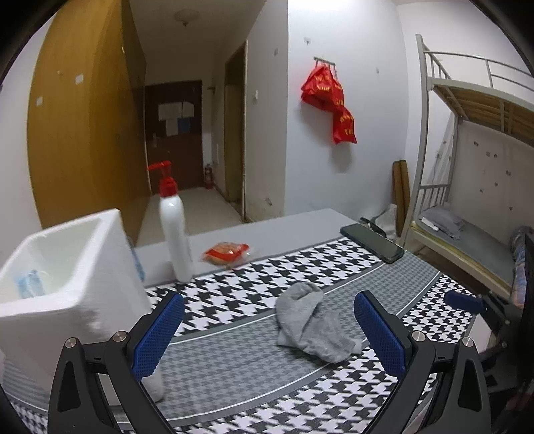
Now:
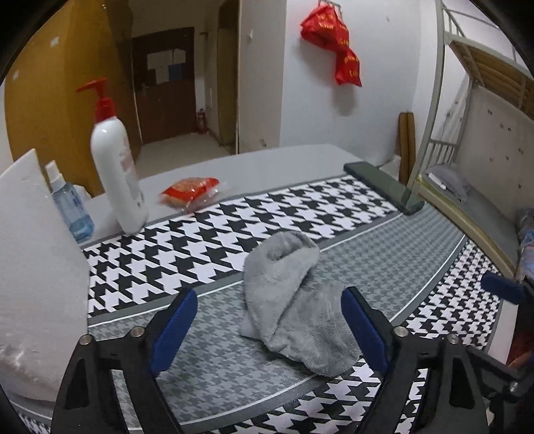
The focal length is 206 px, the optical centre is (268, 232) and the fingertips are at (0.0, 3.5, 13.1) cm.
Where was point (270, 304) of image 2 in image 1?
[296, 322]
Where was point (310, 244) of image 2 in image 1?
[317, 290]
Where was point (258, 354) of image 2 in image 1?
[289, 355]
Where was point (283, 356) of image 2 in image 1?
[305, 353]
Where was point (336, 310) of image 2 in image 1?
[335, 325]
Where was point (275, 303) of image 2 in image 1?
[299, 321]
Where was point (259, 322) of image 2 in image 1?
[290, 333]
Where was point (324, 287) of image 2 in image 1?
[327, 313]
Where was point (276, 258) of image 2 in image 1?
[296, 299]
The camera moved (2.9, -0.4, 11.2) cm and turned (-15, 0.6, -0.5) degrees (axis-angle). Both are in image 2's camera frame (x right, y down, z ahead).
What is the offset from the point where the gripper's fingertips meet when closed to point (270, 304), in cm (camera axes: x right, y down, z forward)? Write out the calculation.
Same point in image 1: (296, 322)
Lens distortion: too large to triangulate
Depth ≈ 13.9 cm
Right of the camera ≈ 0.1 cm
Down from the camera ≈ 5.1 cm
From the fingertips = (right, down, depth) − fingertips = (0.1, 5.1, 13.9) − (0.0, 3.5, 13.1) = (0.1, 1.6, 0.8) cm
Would closing now pinch that exact spot? maybe
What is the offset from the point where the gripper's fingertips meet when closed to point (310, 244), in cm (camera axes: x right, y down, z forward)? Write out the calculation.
Same point in image 1: (317, 290)
Lens distortion: too large to triangulate
Depth ≈ 19.3 cm
Right of the camera = (x − centre x) × depth ÷ focal length = (310 − 268) × 19.3 ÷ 206 = 3.9 cm
Down from the camera = (y − centre y) × depth ÷ focal length = (244 − 232) × 19.3 ÷ 206 = 1.1 cm
From the fingertips = (right, down, depth) − fingertips = (3.9, 1.1, 19.3) − (0.0, 3.5, 13.1) = (3.9, -2.4, 6.2) cm
Would closing now pinch that exact spot? no
